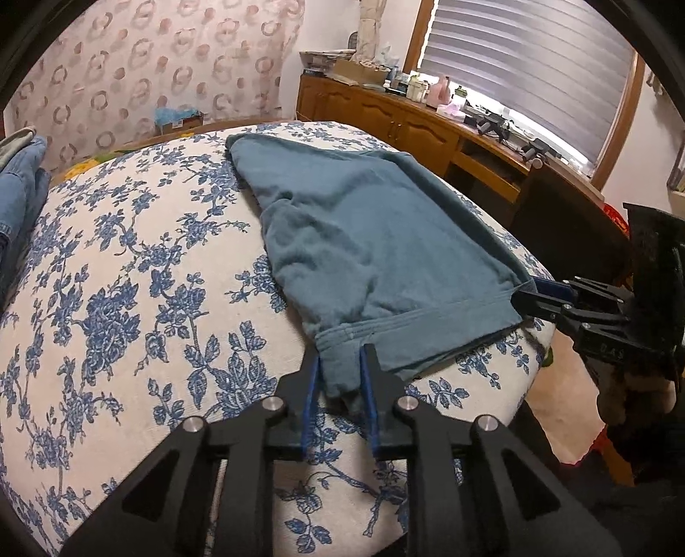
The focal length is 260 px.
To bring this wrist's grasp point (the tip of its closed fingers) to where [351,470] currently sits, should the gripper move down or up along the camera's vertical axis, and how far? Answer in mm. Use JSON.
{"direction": "down", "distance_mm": 49}

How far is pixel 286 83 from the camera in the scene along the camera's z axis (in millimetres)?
1666

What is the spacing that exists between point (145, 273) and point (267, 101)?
2158 millimetres

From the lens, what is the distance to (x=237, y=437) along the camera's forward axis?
0.06m

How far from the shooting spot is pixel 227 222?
0.621ft

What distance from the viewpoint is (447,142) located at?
3.524 ft

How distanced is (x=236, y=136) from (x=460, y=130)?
3.765ft

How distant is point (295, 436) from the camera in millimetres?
66

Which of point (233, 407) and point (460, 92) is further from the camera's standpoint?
point (460, 92)

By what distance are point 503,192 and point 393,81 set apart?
3.791 ft

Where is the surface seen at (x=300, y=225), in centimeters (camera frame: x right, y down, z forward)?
(-2.6, -4.0, 17.2)

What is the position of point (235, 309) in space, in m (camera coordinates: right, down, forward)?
(-0.060, 0.014, 0.142)

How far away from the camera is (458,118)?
1105 mm

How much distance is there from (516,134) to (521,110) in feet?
0.66

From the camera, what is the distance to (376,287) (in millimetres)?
163

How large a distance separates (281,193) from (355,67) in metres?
1.80

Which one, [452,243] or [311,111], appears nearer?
[452,243]

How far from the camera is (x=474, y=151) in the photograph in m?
1.06

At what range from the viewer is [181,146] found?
0.914 feet

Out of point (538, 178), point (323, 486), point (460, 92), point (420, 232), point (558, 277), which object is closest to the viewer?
point (323, 486)

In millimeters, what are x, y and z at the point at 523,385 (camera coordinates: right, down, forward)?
(128, 70, 140)

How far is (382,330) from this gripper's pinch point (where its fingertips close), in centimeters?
2.8

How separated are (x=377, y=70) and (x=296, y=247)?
1.86m

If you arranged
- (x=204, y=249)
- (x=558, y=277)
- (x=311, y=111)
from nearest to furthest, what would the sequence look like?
(x=204, y=249) → (x=558, y=277) → (x=311, y=111)

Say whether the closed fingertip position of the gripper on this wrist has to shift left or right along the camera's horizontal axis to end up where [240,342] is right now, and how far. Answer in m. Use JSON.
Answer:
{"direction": "left", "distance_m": 0.052}

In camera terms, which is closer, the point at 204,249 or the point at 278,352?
the point at 278,352

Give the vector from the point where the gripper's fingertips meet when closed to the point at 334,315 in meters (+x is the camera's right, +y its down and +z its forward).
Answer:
(-0.003, -0.019, 0.004)
